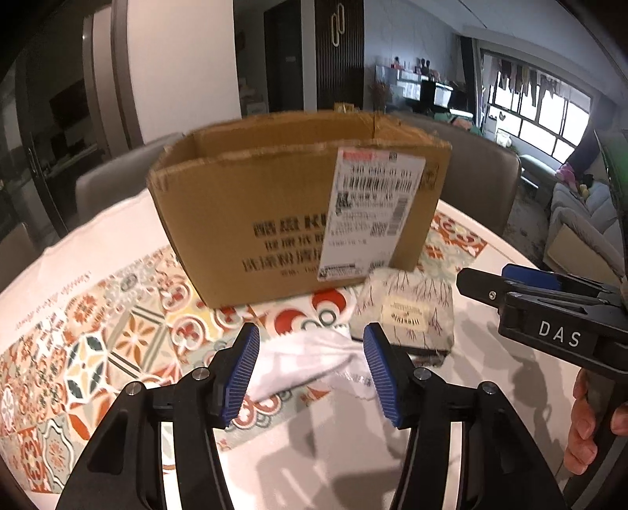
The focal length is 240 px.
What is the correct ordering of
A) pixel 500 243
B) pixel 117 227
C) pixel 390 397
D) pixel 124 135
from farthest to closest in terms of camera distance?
pixel 124 135, pixel 117 227, pixel 500 243, pixel 390 397

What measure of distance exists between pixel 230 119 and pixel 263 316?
134.5cm

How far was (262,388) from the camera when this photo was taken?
17.1cm

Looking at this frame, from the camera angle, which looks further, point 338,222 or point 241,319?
point 241,319

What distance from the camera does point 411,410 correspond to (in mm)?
63

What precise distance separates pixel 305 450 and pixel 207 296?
15.8 cm

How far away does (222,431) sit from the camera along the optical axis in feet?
0.479

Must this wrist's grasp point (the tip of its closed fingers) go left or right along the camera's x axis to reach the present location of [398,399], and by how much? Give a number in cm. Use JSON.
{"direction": "right", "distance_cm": 2.9}

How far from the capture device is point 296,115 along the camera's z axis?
0.783 feet

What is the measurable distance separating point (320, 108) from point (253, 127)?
8.065ft

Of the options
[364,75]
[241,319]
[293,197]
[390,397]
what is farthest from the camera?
[364,75]

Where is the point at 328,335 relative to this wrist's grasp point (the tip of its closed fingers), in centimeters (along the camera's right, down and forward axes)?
(1.6, 2.5, 7.4)

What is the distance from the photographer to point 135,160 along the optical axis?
0.447 metres

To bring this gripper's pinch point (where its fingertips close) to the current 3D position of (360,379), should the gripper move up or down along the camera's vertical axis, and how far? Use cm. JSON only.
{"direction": "down", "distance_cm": 5.6}

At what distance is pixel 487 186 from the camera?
0.355 m

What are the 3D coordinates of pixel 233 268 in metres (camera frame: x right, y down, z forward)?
(-0.064, 0.001, 0.192)

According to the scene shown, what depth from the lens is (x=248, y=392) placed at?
16.8cm

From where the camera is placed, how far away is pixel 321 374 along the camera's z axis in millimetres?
182

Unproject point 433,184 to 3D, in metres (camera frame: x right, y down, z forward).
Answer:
(0.102, -0.068, 0.175)

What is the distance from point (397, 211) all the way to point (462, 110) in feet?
15.801

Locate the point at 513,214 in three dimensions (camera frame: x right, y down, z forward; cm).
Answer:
(203.5, -53.2, 174.3)

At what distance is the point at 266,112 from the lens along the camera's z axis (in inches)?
115.39

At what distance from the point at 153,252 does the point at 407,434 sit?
0.375 meters

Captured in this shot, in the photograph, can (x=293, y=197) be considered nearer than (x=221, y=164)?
No

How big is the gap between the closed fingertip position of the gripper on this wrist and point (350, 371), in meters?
0.080

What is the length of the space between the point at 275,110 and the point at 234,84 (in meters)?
2.137

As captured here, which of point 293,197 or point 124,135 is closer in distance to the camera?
point 293,197
